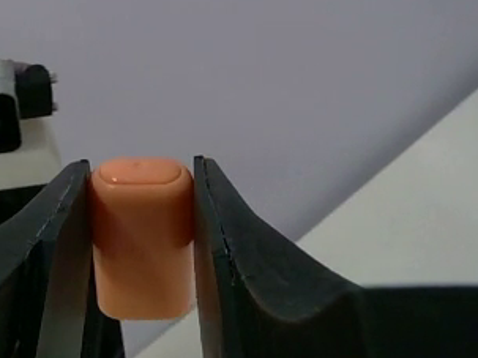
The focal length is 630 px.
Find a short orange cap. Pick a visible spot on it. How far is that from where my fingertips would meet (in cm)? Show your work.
Where the fingertips would meet: pixel (143, 175), depth ≈ 14.9 cm
Short orange cap: pixel (141, 240), depth ≈ 13.1 cm
Ahead = object depth − fingertip depth = 13.1 − 14.9 = -1.8 cm
Right of the fingertips ≈ 0.0 cm
Down from the fingertips ≈ 1.1 cm
Total distance = √(ahead² + right² + down²) = √((-1.8)² + 0.0² + 1.1²) = 2.1 cm
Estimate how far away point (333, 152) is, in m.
0.72
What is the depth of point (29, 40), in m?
0.68
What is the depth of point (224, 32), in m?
0.67
